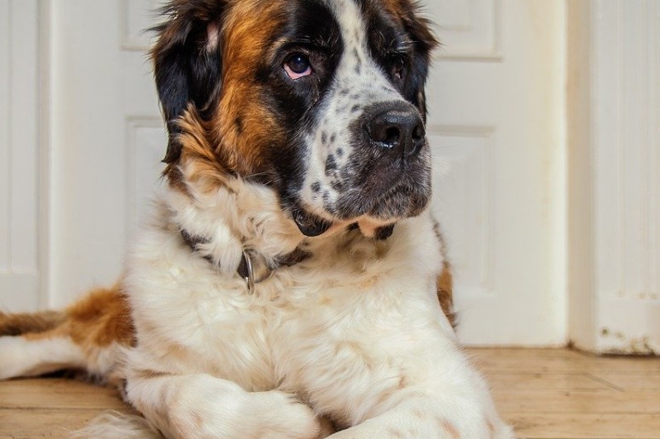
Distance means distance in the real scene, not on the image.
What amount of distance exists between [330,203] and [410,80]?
50 cm

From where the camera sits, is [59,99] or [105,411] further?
[59,99]

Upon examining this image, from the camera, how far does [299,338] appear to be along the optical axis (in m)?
1.52

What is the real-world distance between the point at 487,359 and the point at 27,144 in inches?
68.0

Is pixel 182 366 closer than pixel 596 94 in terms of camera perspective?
Yes

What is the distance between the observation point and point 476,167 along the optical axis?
10.1 ft

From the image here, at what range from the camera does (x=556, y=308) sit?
122 inches

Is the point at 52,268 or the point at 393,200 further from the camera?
the point at 52,268

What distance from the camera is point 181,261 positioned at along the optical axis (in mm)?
1642

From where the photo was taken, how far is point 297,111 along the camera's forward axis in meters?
1.61

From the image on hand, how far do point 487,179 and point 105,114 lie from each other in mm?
1375

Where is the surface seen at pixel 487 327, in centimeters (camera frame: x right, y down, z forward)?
(58, 40, 308)

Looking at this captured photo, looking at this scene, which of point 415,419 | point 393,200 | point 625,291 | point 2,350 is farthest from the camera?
point 625,291

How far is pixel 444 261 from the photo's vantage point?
6.31 ft

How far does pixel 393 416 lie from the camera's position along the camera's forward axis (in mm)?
1258

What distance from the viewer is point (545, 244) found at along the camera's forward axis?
10.2 ft

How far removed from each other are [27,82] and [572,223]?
1.97 m

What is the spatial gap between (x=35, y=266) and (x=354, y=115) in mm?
1810

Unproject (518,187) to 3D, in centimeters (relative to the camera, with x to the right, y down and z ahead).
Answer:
(69, -12, 309)

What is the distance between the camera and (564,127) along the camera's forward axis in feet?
10.2

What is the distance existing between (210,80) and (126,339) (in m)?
0.64

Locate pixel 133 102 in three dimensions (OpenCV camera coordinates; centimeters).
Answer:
(-69, -41, 301)

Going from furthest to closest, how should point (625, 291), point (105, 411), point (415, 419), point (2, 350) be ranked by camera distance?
point (625, 291) > point (2, 350) > point (105, 411) > point (415, 419)
